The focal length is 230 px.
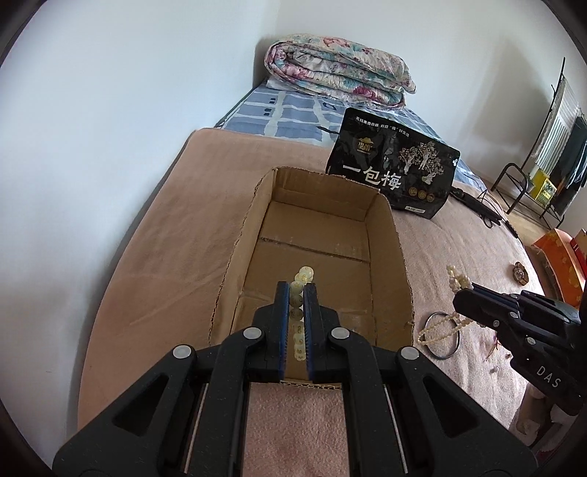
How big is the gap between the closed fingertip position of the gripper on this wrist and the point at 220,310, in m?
0.078

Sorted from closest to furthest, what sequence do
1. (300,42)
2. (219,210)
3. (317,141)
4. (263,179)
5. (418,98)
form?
(263,179) < (219,210) < (317,141) < (300,42) < (418,98)

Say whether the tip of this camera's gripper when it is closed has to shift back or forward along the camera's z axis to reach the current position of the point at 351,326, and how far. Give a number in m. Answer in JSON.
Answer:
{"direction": "forward", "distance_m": 0.094}

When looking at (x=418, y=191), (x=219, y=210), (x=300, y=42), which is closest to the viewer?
(x=219, y=210)

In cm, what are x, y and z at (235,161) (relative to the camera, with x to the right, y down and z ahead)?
(-11.1, -13.1, 40.3)

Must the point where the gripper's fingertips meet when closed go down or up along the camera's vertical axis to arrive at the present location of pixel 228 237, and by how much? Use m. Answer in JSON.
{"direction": "up", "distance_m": 0.027}

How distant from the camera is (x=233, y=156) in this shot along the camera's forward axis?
41.1cm

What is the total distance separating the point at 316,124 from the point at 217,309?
625 mm

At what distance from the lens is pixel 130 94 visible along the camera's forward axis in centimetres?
19.7

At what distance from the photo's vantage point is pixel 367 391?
0.051 m

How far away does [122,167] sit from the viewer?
233 mm

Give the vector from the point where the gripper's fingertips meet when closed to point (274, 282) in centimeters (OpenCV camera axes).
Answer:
(-2.3, 2.3, 12.3)

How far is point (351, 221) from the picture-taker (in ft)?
1.127

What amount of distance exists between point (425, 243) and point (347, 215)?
0.154m

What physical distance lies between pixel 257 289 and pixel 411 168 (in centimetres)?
32.1

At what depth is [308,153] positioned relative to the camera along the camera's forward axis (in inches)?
18.27

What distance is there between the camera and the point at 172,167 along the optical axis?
0.390 meters

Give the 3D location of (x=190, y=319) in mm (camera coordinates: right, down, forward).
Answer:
(-109, 92, 208)

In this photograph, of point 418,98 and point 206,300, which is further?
point 418,98

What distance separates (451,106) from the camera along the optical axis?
124.5cm

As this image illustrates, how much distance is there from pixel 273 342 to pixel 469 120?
2128mm

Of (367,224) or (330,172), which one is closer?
(367,224)

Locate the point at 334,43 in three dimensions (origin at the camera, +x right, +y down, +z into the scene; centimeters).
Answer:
(17.6, -83.3, 73.6)

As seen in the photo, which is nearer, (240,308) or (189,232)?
(240,308)

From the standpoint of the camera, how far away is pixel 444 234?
1.241ft

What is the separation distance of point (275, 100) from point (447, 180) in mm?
716

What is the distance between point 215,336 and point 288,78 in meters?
1.041
